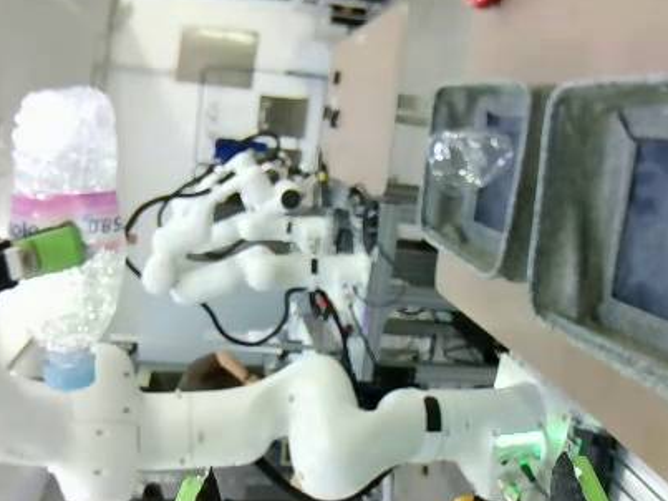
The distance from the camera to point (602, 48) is 0.59 m.
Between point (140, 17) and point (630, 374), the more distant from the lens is point (140, 17).
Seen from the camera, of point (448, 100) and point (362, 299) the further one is point (362, 299).
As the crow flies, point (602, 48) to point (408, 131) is 1.36 m.
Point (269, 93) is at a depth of 5.70 m.
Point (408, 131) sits 1.94 m from the camera.
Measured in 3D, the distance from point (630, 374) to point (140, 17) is 6.15 m.
